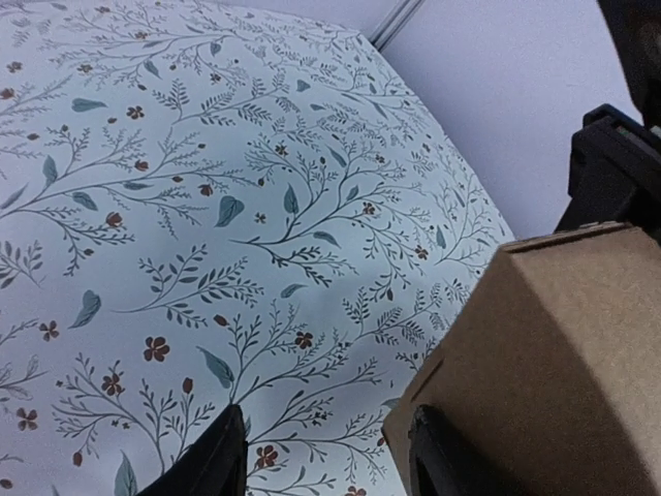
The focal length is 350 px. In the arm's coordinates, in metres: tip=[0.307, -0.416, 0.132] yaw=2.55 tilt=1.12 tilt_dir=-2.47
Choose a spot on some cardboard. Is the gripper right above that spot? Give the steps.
Cardboard: pixel (544, 371)
Spot straight below the gripper: (328, 425)
Error right in the picture ≈ 0.005 m
Error up in the picture ≈ 0.001 m
Picture right, in the arm's axes = (cos(yaw), sin(yaw)) = (cos(2.55), sin(2.55)) = (-0.830, 0.558)
Picture up, in the arm's axes = (-sin(yaw), cos(yaw)) = (-0.558, -0.830)
Move = error right × picture right + error up × picture up = 0.005 × (-0.830, 0.558) + 0.001 × (-0.558, -0.830) = (-0.005, 0.002) m
Target = tip + move = (0.307, -0.416) + (-0.005, 0.002) = (0.302, -0.414) m
Distance to move = √((-0.005)² + 0.002²) = 0.005 m
Lined up (within 0.02 m)? 0.005 < 0.02, so yes
